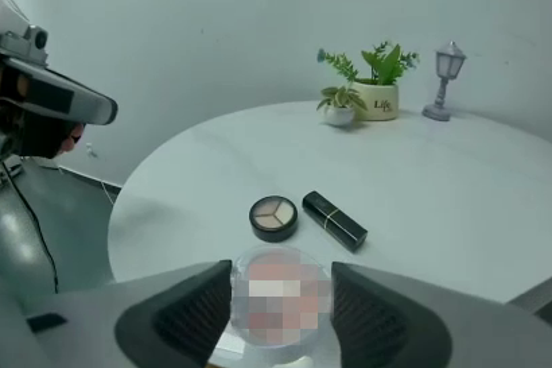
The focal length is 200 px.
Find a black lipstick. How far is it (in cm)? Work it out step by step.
Position in the image: (334, 219)
Endpoints: (304, 196), (362, 244)
Size in the image = √((362 - 304)² + (244 - 196)²) = 75 px
Real size ≈ 7.5 cm
Distance from the camera = focal length · real size / size in the image = 200 · 7.5 / 75 = 20.0 cm
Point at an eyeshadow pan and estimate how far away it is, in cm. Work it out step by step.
Position in the image: (273, 213)
Endpoints: (249, 219), (296, 219)
Size in the image = 296 - 249 = 47 px
Real size ≈ 4.7 cm
Distance from the camera = focal length · real size / size in the image = 200 · 4.7 / 47 = 20.0 cm
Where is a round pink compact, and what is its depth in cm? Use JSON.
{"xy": [280, 294], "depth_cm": 9.5}
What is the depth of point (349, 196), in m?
0.244
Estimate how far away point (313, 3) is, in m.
0.474
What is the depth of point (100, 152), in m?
1.191
